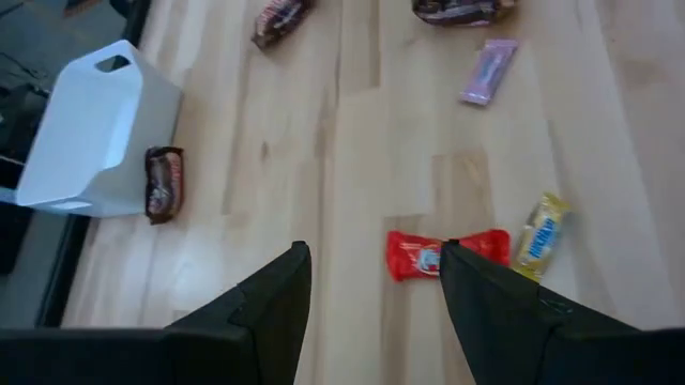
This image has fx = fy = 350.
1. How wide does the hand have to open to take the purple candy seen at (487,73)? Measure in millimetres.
24
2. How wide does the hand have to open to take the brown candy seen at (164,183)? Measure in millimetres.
40
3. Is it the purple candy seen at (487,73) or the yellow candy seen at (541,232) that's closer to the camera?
yellow candy
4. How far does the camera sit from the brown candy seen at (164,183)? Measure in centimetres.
37.9
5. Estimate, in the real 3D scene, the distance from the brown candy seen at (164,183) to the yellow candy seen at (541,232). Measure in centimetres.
36.3
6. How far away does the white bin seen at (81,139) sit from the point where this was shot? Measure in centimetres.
45.1
